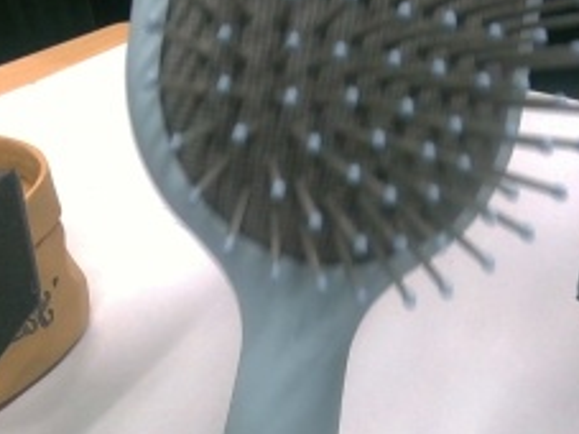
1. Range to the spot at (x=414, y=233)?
9.2cm
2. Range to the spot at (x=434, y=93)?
8.8cm
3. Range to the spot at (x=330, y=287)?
9.3cm
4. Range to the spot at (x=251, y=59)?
8.4cm
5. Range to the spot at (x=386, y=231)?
9.0cm
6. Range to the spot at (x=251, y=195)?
8.8cm
